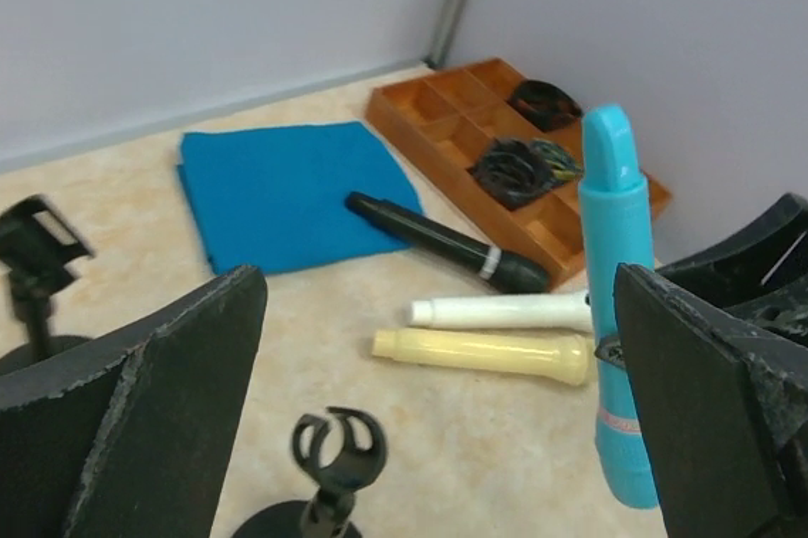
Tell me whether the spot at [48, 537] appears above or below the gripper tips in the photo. below
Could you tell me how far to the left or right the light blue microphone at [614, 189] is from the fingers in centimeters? right: 8
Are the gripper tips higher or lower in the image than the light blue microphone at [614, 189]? lower
